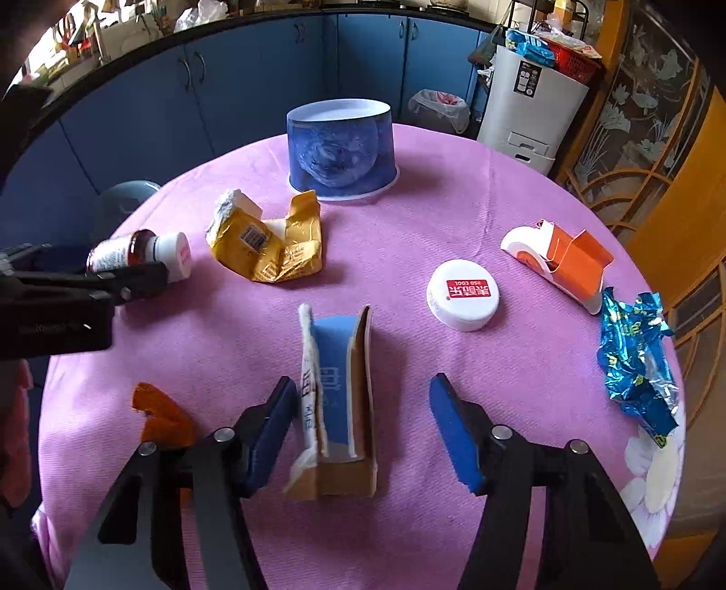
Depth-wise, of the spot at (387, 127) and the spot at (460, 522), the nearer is the spot at (460, 522).
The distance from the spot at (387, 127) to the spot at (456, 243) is 3 inches.
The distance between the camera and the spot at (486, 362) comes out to 5 inches.
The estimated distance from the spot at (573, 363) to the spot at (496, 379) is 2 inches.
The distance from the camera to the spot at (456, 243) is 7 inches.
